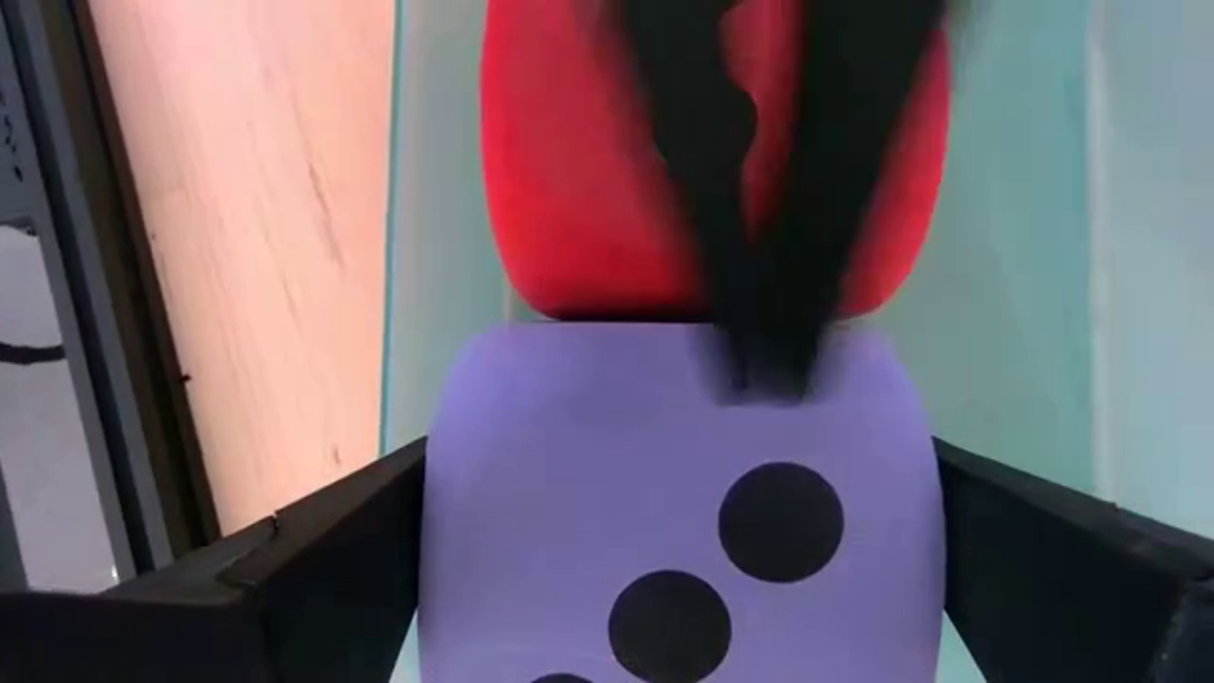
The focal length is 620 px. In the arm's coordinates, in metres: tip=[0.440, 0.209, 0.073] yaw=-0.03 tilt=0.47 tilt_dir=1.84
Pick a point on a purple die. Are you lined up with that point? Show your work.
Purple die: pixel (664, 513)
Where the gripper would land: (668, 455)
Error right in the image ≈ 0.001 m
Error up in the image ≈ -0.006 m
Image right, in the arm's axes = (cos(yaw), sin(yaw)) = (cos(-0.03), sin(-0.03)) = (1.000, -0.030)
Image up, in the arm's axes = (-sin(yaw), cos(yaw)) = (0.030, 1.000)
Move = error right * image right + error up * image up = 0.001 * (1.000, -0.030) + (-0.006) * (0.030, 1.000) = (0.001, -0.006) m
Target = tip + move = (0.440, 0.209) + (0.001, -0.006) = (0.441, 0.203) m
Distance to move = sqrt(0.001^2 + (-0.006)^2) = 0.006 m
Lined up (within 0.02 m)? 0.006 < 0.02, so yes
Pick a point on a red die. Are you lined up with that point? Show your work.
Red die: pixel (571, 173)
Where the gripper would land: (668, 455)
Error right in the image ≈ -0.009 m
Error up in the image ≈ 0.039 m
Image right, in the arm's axes = (cos(yaw), sin(yaw)) = (cos(-0.03), sin(-0.03)) = (1.000, -0.030)
Image up, in the arm's axes = (-sin(yaw), cos(yaw)) = (0.030, 1.000)
Move = error right * image right + error up * image up = -0.009 * (1.000, -0.030) + 0.039 * (0.030, 1.000) = (-0.008, 0.039) m
Target = tip + move = (0.440, 0.209) + (-0.008, 0.039) = (0.432, 0.248) m
Distance to move = sqrt((-0.008)^2 + 0.039^2) = 0.040 m
Lined up (within 0.02 m)? 0.040 >= 0.02, so no
